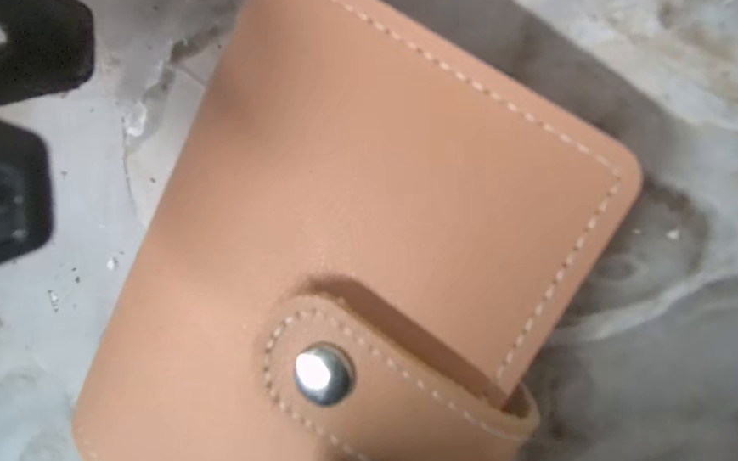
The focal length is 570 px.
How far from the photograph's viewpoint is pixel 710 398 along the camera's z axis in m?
0.09

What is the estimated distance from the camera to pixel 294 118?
9.6cm

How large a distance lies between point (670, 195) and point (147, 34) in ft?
0.40

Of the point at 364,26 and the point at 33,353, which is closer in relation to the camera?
the point at 364,26

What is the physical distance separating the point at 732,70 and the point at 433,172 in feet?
0.16

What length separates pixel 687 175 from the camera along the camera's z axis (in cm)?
8.9

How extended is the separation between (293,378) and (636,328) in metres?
0.06

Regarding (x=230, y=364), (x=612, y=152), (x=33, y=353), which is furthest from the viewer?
(x=33, y=353)

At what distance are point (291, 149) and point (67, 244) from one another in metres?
0.10

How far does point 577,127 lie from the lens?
0.269 ft

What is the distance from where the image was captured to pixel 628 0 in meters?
0.09

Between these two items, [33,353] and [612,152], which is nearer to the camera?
[612,152]

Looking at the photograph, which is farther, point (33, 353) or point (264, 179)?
point (33, 353)

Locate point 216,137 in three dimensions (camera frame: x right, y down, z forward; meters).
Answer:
(-0.027, -0.016, 0.102)

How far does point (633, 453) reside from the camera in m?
0.10

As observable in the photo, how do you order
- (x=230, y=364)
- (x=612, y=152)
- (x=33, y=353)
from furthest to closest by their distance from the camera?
(x=33, y=353) > (x=230, y=364) > (x=612, y=152)

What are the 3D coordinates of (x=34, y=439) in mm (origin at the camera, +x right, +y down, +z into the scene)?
(-95, 55, 173)

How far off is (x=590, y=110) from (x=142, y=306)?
90mm

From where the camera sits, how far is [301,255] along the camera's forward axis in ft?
0.32

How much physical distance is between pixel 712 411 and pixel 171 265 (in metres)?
0.10

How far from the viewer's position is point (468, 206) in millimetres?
88

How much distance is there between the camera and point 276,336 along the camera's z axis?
9.7 centimetres

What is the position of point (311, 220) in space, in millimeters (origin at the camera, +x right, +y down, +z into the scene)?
(-9, -2, 96)
